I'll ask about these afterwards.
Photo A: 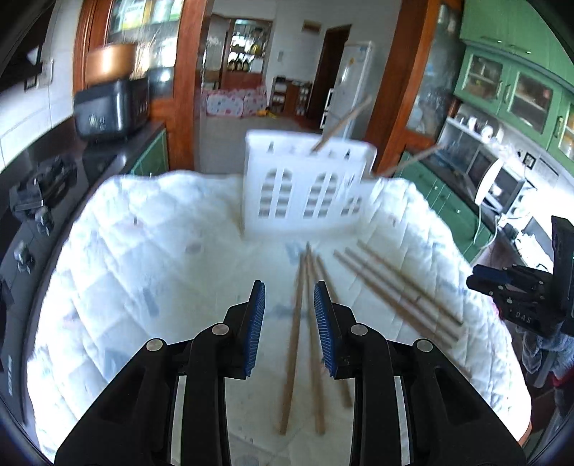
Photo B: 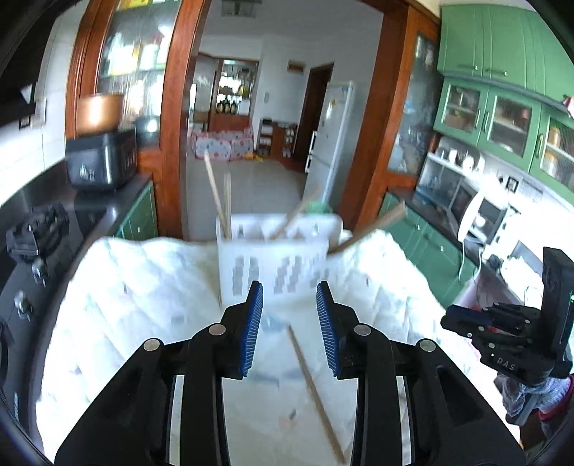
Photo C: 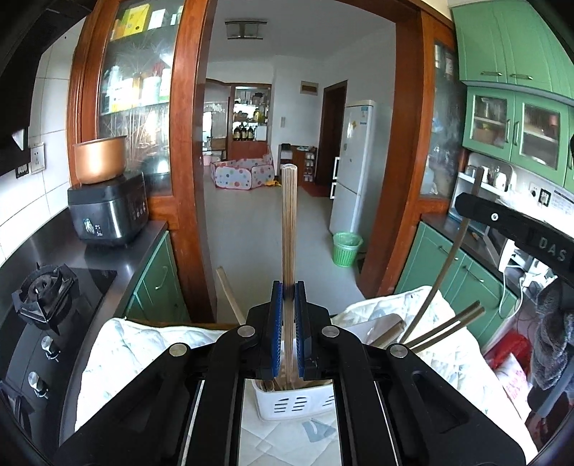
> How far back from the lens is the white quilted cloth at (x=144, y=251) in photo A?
26.4 centimeters.
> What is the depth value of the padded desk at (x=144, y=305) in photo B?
Looks like 29.6 centimeters.
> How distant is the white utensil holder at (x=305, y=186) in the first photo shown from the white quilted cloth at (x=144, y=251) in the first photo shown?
About 24.0 centimeters, straight-line.
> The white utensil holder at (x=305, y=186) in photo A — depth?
Somewhere near 27.1 centimeters.
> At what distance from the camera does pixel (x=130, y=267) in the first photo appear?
Roughly 23.9 centimeters.
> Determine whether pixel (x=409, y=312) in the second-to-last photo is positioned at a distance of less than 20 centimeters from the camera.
no
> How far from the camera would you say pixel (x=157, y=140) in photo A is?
69.8 centimeters.
